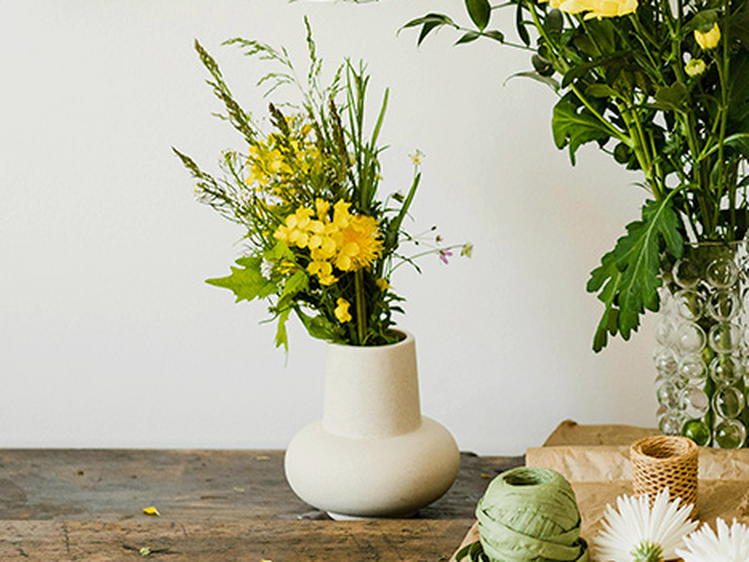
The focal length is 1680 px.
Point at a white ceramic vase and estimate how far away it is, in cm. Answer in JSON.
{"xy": [370, 437], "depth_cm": 129.0}
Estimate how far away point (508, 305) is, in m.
1.500
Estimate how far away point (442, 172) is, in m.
1.485
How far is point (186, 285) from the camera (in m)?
1.512
